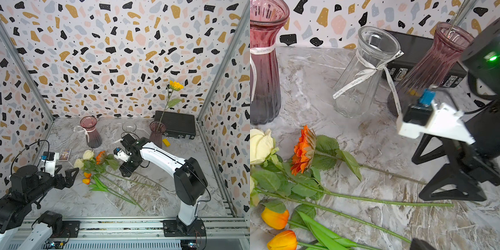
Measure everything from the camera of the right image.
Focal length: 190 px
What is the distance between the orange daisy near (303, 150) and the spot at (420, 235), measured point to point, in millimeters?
280
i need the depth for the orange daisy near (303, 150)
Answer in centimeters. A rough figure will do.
32
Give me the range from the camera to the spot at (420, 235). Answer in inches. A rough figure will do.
16
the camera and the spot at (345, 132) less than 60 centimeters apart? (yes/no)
Yes
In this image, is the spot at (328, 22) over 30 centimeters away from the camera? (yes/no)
Yes
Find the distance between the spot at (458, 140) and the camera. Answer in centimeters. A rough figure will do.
29
